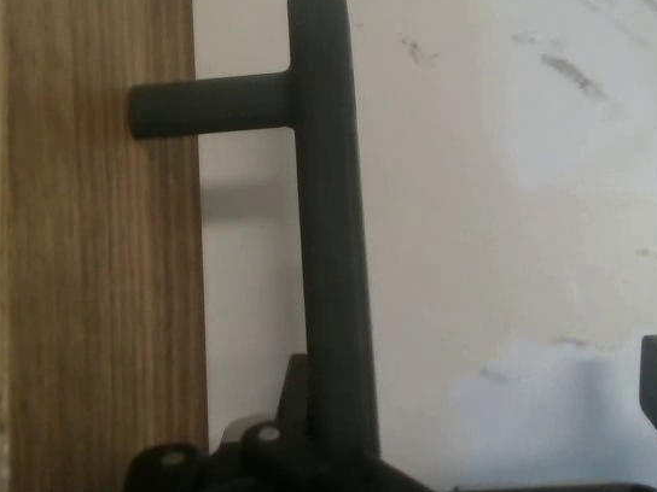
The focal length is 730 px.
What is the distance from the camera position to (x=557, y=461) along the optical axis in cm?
21.8

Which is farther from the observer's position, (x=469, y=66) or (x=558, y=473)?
(x=469, y=66)

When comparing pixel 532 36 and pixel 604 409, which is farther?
pixel 532 36

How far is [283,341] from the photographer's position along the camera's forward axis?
0.23m

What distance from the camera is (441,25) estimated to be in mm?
245

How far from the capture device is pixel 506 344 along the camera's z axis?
225 mm

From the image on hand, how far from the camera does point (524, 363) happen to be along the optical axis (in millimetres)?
223

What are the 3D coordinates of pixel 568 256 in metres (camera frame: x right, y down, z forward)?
(0.075, 0.003, 0.227)

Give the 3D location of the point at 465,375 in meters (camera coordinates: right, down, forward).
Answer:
(0.042, 0.040, 0.225)

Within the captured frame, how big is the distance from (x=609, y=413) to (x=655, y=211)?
63 millimetres

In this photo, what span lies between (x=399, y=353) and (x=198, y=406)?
0.06 metres

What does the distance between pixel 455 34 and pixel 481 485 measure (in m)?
0.14

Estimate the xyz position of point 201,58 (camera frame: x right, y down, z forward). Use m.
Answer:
(-0.044, -0.065, 0.255)

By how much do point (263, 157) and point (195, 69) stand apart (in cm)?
3.9

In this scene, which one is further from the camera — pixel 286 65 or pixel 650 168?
pixel 286 65

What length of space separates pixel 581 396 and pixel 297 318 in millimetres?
90

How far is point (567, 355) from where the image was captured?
222 mm

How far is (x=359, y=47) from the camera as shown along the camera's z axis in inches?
9.79

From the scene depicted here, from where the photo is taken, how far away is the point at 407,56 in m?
0.24

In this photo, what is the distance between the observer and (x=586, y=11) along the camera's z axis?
239mm
